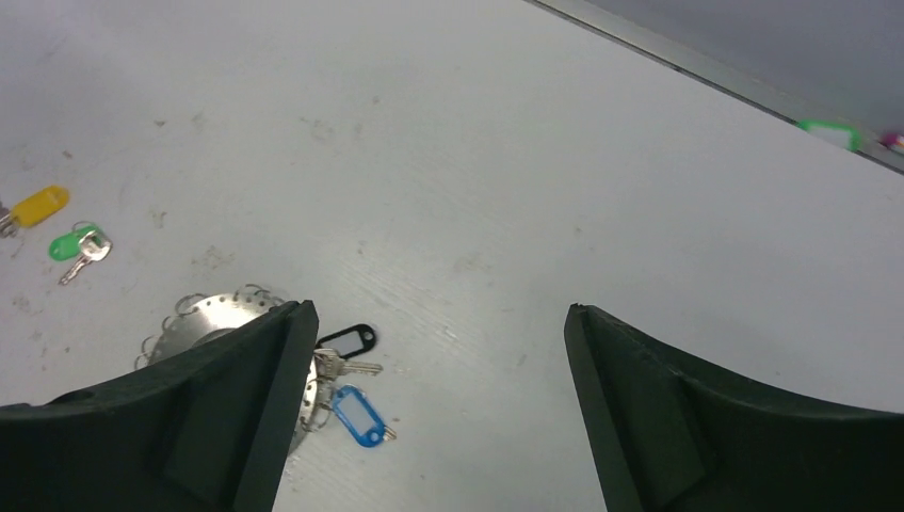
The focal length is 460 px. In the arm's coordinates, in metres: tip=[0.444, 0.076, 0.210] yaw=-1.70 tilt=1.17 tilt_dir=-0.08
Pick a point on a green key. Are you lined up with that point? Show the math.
Green key: at (64, 251)
Where the gripper would land if lowered vertically: (472, 360)
Gap right in the image ≈ -0.356 m
Gap up in the image ≈ 0.094 m
Image right, in the arm's axes = (cos(yaw), sin(yaw)) = (cos(-1.70), sin(-1.70)) = (-0.129, -0.992)
Image up, in the arm's axes = (-sin(yaw), cos(yaw)) = (0.992, -0.129)
Move = gap right * image right + gap up * image up = -0.356 * (-0.129, -0.992) + 0.094 * (0.992, -0.129) = (0.139, 0.341) m
Target = tip + move = (0.444, 0.076) + (0.139, 0.341) = (0.583, 0.417) m
Length of the move = sqrt(0.139^2 + 0.341^2) = 0.368 m
Lined up (within 0.02 m)? 0.368 >= 0.02, so no
